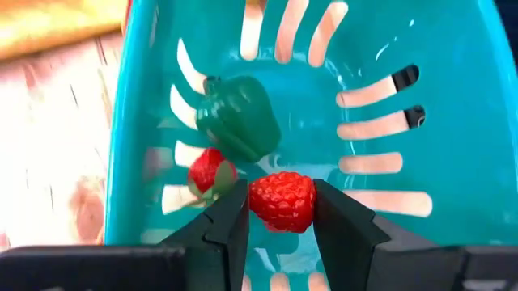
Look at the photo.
**Question:** What's the left/right, up/down, in/out move that gets the jaws onto the dark green pepper at x=239, y=125? Reply in plain English.
**Answer:** Travel 24mm to the left, 13mm up and 60mm forward.

